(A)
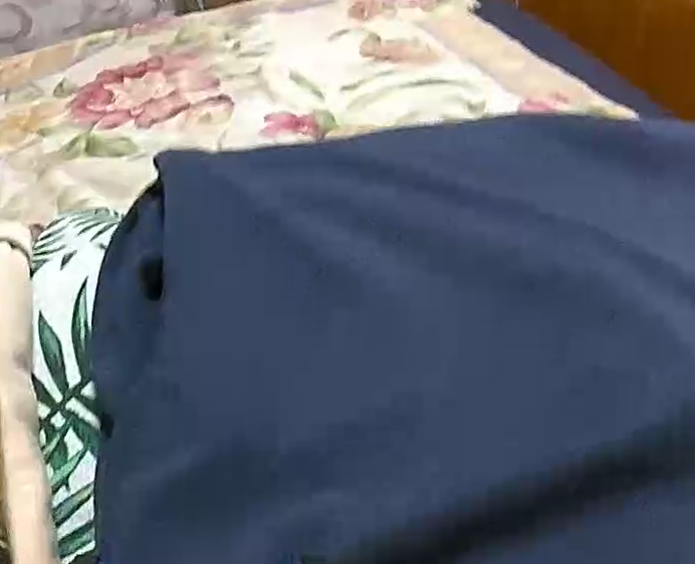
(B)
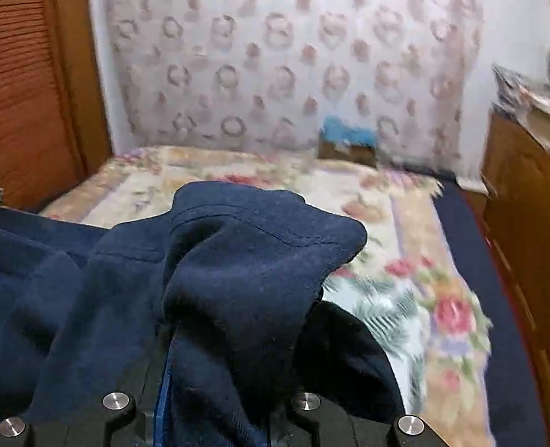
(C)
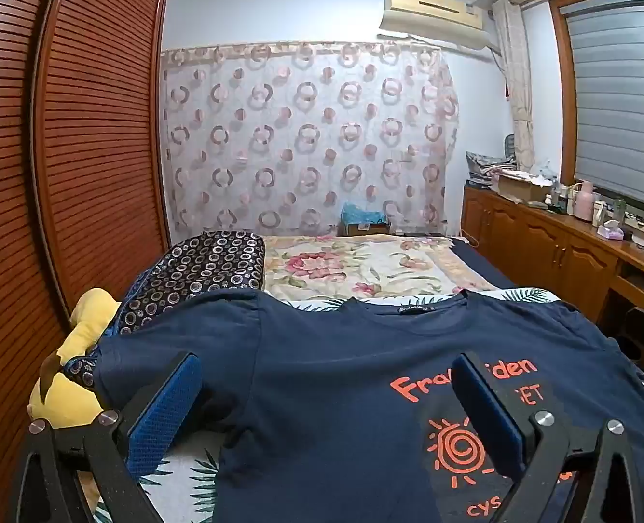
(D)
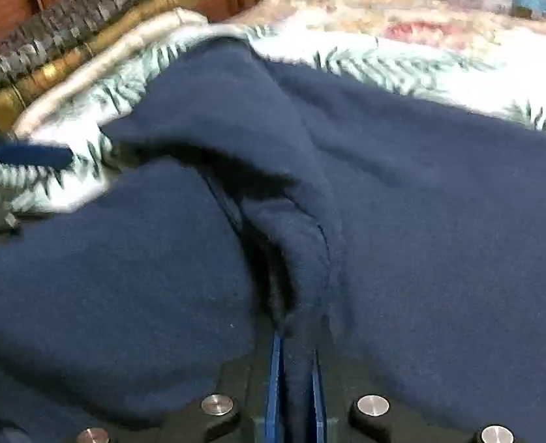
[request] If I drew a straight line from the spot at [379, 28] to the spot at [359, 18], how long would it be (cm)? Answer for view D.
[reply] They're about 10.3 cm apart.
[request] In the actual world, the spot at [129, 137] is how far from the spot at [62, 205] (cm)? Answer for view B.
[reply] Around 134.1 cm, point to point.
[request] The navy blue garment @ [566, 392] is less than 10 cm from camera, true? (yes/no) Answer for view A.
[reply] no
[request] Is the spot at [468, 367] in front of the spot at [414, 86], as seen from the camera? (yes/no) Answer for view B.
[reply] yes
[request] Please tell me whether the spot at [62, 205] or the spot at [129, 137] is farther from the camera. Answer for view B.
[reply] Looks like the spot at [129, 137].
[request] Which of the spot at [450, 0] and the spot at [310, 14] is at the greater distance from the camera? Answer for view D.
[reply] Farther: the spot at [450, 0]
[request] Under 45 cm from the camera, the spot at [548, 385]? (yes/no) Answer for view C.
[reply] yes
